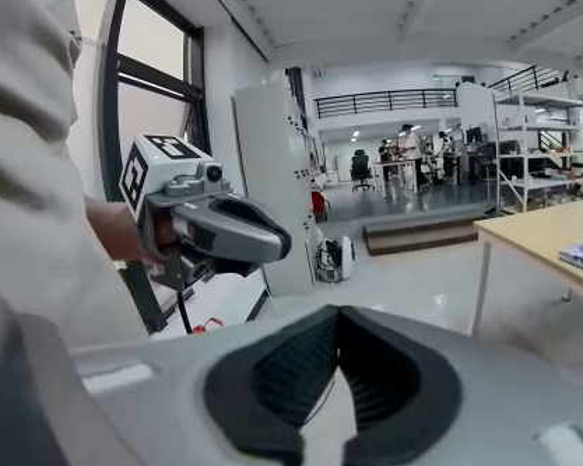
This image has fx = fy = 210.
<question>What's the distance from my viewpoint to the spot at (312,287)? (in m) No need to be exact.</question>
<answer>2.04 m</answer>
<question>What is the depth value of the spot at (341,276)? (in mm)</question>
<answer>2083 mm</answer>
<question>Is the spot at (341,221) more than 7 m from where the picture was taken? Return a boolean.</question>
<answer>false</answer>
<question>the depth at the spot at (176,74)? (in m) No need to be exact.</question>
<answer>1.57 m</answer>
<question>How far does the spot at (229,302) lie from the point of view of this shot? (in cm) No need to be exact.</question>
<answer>166 cm</answer>
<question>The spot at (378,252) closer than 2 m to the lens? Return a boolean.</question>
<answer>false</answer>
